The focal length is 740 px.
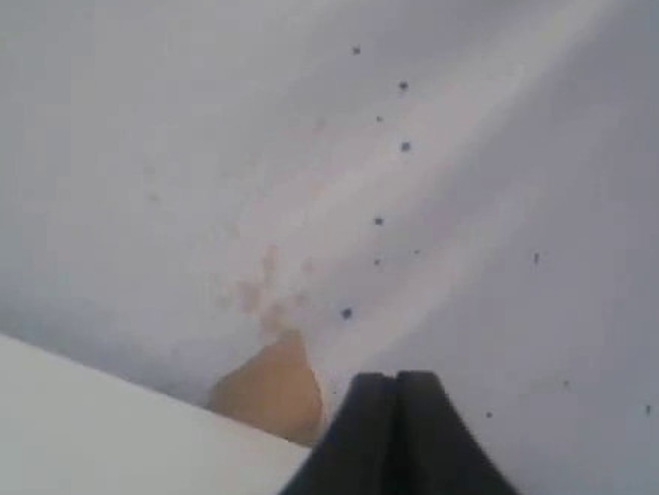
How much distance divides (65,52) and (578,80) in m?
0.49

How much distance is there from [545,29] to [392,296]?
0.30 meters

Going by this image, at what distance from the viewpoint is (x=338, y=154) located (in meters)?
0.72

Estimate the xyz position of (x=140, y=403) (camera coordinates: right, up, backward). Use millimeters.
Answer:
(-173, -143, -710)

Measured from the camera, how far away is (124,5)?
699 mm

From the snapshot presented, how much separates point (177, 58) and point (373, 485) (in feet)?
2.21

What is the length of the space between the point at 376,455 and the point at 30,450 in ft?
1.82

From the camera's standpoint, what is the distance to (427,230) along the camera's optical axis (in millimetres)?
732

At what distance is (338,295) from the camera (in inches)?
29.23

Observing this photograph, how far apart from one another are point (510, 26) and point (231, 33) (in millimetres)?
268

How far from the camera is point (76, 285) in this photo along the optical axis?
29.19 inches

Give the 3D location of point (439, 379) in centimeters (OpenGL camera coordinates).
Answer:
(11.3, -13.5, -76.1)

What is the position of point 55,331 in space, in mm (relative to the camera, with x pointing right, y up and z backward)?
(-265, -80, -750)

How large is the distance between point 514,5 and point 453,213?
210 mm

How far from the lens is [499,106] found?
71.5 cm

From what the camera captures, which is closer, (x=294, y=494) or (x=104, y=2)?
(x=294, y=494)

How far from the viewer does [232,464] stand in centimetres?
67.4

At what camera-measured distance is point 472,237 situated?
2.407 feet

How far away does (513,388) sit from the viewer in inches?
29.93

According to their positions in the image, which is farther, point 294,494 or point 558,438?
point 558,438

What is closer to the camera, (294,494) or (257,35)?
(294,494)
